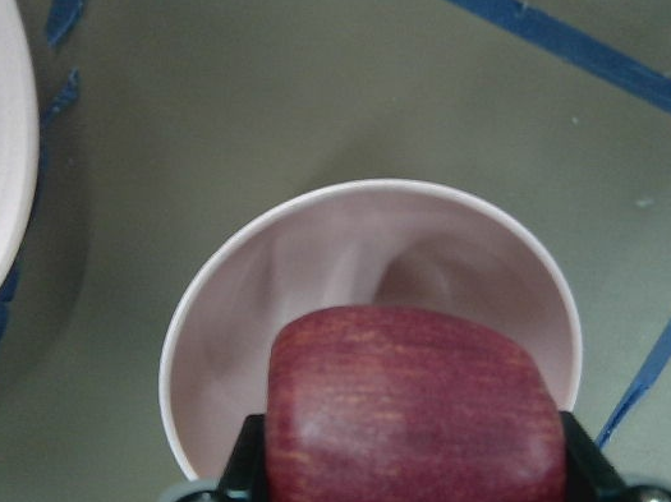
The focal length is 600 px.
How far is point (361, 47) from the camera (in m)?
0.187
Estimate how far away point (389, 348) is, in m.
0.133
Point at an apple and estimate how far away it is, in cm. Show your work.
Location: (414, 438)
Edge pixels: (266, 456), (564, 456)
Size in the image = 564 - 266 = 298 px
True size ≈ 6.3 cm
Distance = focal length * true size / size in the image = 600 * 6.3 / 298 = 12.7 cm
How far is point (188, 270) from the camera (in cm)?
20.4
